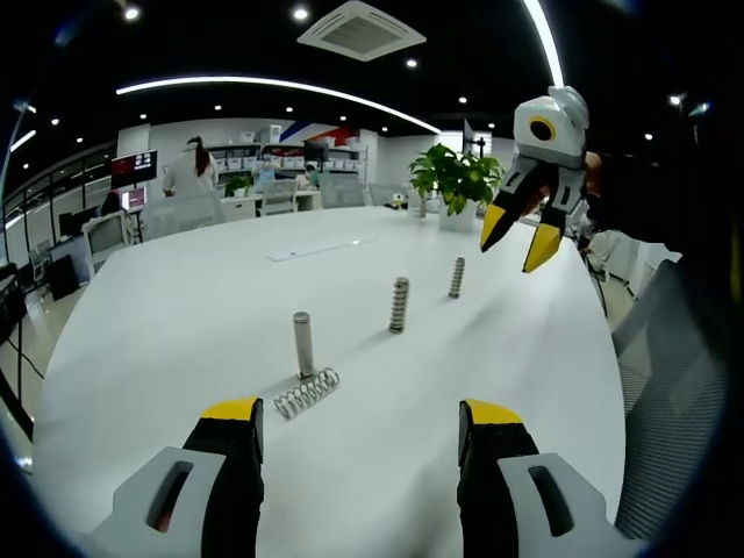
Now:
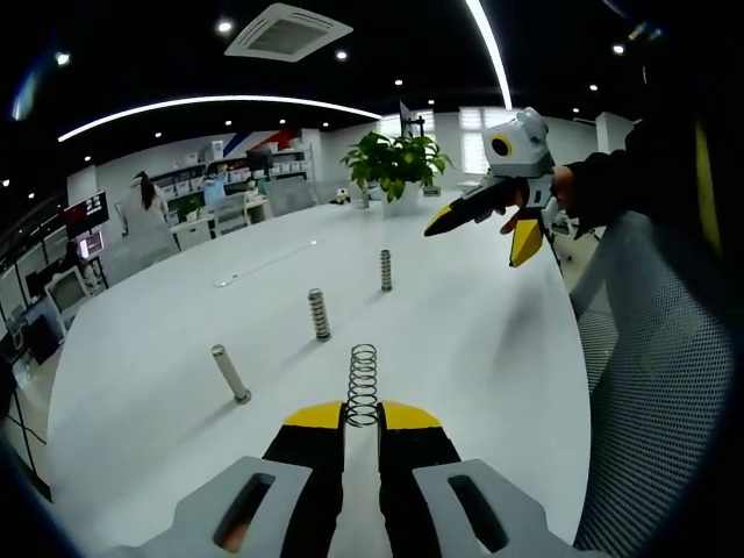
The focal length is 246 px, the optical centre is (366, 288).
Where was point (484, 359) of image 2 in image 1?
[544, 375]
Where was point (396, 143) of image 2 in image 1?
[464, 159]
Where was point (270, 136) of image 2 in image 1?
[328, 131]
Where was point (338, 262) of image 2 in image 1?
[402, 262]
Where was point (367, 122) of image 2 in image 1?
[426, 134]
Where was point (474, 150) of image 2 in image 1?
hidden
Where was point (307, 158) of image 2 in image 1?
[361, 159]
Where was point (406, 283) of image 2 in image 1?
[473, 294]
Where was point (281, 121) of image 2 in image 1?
[342, 118]
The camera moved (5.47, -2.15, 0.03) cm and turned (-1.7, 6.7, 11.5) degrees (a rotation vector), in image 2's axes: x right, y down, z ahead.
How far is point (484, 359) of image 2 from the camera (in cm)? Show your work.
In image 1: (544, 375)
Lens distortion: too large to triangulate
Estimated depth ≈ 20.7 cm
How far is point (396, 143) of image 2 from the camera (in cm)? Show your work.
In image 1: (464, 159)
Lens distortion: too large to triangulate
Estimated depth ≈ 77.8 cm
